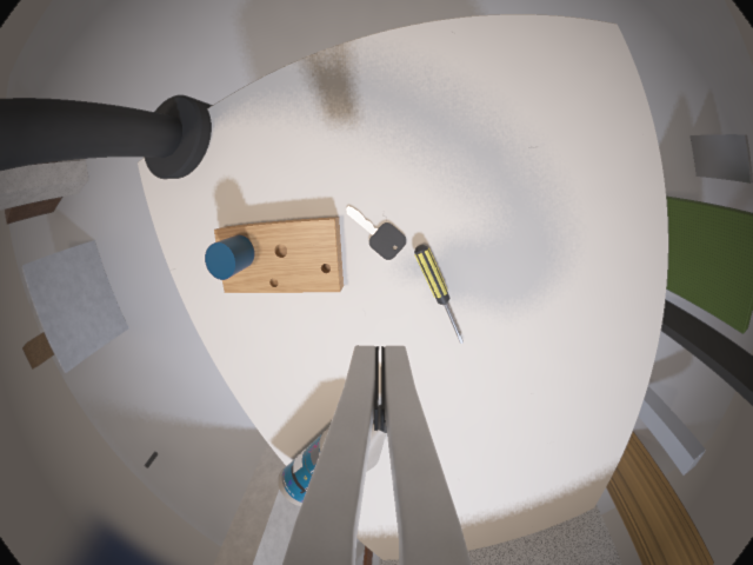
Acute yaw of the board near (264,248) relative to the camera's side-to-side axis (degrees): 2
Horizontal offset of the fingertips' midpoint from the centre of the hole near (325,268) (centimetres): 5.3
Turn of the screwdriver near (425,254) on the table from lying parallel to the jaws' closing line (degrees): 63
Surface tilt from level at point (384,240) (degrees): 0
